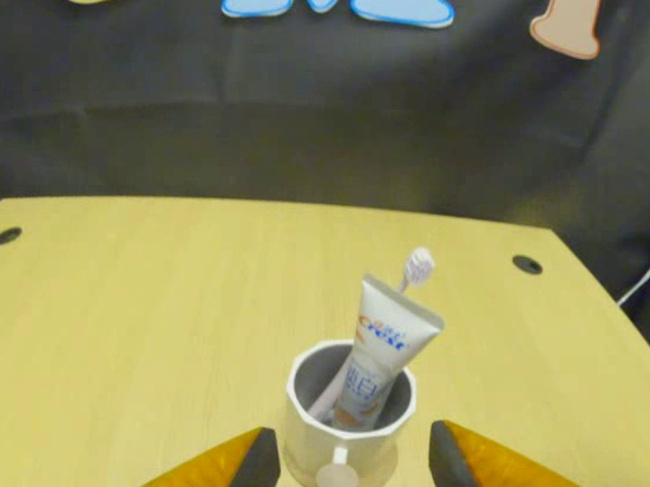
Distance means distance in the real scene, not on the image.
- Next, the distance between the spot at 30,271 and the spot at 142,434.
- Approx. 36.9 centimetres.
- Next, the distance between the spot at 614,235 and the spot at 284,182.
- Approx. 70.0 centimetres.
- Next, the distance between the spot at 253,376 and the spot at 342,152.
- Approx. 45.5 centimetres.
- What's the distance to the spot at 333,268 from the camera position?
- Approx. 53.8 centimetres.
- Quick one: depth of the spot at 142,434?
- Approx. 27.6 centimetres.
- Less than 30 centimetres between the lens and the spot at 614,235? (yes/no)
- No.
